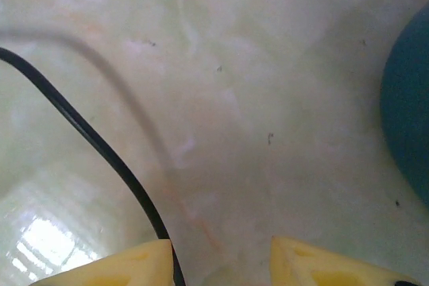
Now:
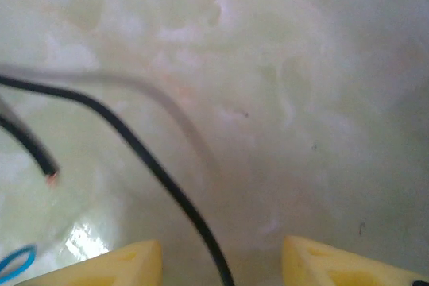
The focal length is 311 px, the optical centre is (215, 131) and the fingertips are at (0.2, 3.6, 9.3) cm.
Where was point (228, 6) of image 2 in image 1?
out of view
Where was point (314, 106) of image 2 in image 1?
[216, 31]
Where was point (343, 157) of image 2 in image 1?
[247, 74]
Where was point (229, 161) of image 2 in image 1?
[142, 89]
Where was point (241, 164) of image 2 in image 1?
[154, 90]
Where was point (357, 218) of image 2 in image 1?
[266, 129]
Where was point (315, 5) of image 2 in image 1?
out of view
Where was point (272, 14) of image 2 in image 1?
out of view
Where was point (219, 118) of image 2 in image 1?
[128, 50]
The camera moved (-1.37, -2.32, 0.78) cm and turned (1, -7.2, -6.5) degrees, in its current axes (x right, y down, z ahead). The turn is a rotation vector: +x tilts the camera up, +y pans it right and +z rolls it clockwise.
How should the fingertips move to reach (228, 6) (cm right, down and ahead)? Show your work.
Match in image 1: out of view, so can't triangulate
Depth ~ 9.6 cm
Right of the camera = (x - centre x) * depth / focal length = (228 - 215) * 9.6 / 311 = 0.4 cm
Down from the camera = (y - centre y) * depth / focal length = (6 - 131) * 9.6 / 311 = -3.9 cm
From the fingertips = (right, down, depth) - fingertips = (0.4, -3.9, 9.6) - (0.2, 3.6, 9.3) = (0.2, -7.5, 0.3) cm
Between the fingers? no
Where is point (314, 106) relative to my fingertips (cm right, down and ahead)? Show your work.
Match in image 1: (216, 31)
Lens distortion: small
Without the rotation = (216, 31) rotated by (-1, 7.2, 6.5) degrees = (266, 39)
Disparity in y = 39 - 106 = -67 px
Pixels from centre = 39 - 131 = -92 px
Depth = (focal length * move down - pixels from centre * move ahead) / disparity = (311 * (-2.32) - (-92) * 0.78) / (-67) = (-721.52 - (-71.76)) / (-67) = -649.76 / (-67) = 9.7 cm
Right of the camera = (x - centre x) * depth / focal length = (314 - 215) * 9.7 / 311 = 3.1 cm
Down from the camera = (y - centre y) * depth / focal length = (106 - 131) * 9.7 / 311 = -0.8 cm
From the fingertips = (right, down, depth) - fingertips = (3.1, -0.8, 9.7) - (0.2, 3.6, 9.3) = (2.9, -4.4, 0.4) cm
Between the fingers? no
